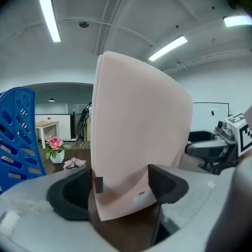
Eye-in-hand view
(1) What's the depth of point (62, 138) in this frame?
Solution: 6.8 ft
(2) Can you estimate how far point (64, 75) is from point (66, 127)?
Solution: 6.1 ft
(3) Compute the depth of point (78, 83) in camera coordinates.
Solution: 6.9 ft
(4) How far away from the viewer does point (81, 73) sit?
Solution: 6.7 ft
